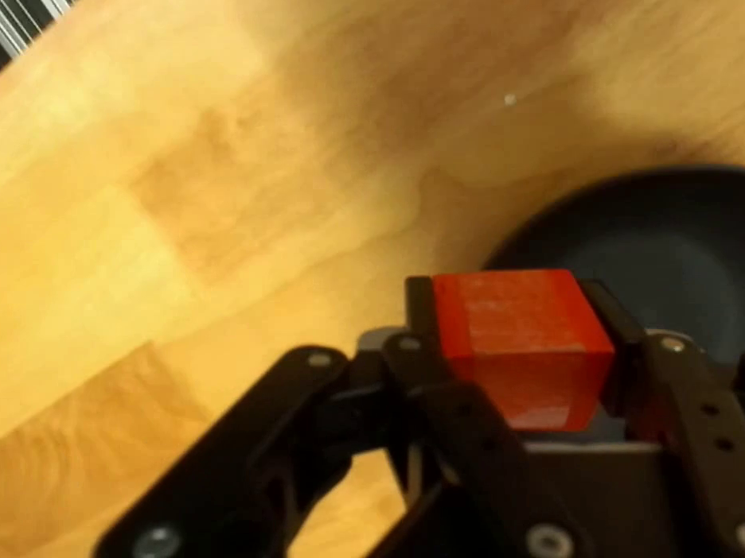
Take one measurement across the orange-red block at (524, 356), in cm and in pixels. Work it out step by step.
Physical size ≈ 4.1 cm
Endpoints: (521, 270), (528, 432)
Apparent size = √((528 − 521)² + (432 − 270)²) = 162 px
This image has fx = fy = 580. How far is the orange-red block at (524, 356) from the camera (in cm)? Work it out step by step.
Distance from the camera = focal length × physical size ÷ apparent size = 580 × 4.1 ÷ 162 = 14.7 cm
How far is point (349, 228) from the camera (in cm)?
27.7
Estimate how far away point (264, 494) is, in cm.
8.7
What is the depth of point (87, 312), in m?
0.311
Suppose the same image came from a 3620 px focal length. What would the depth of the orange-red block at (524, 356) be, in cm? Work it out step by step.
Distance from the camera = focal length × physical size ÷ apparent size = 3620 × 4.1 ÷ 162 = 91.6 cm
